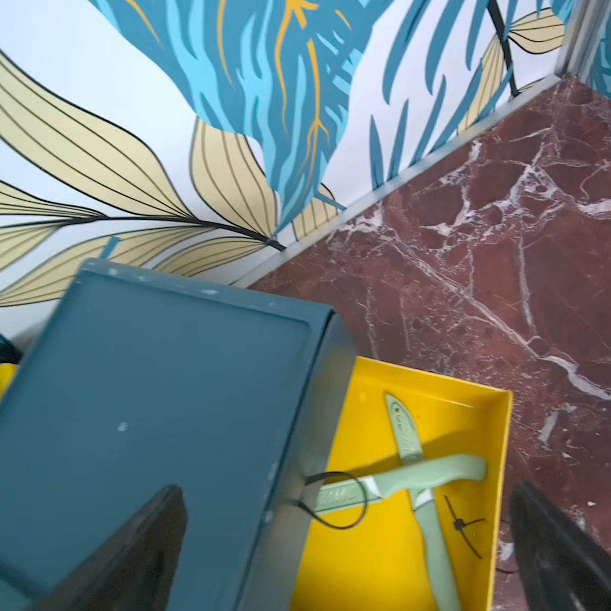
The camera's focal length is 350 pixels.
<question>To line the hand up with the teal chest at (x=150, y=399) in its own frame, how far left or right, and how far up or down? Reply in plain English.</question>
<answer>Shift 11.5 centimeters to the left and 5.4 centimeters down.</answer>
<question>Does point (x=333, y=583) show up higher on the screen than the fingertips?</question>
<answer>No.</answer>
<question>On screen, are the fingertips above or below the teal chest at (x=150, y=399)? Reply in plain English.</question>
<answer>The fingertips appear below the teal chest at (x=150, y=399) in the image.</answer>
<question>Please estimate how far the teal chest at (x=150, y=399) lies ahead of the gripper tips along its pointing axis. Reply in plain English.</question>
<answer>Estimated 9.6 centimeters.</answer>
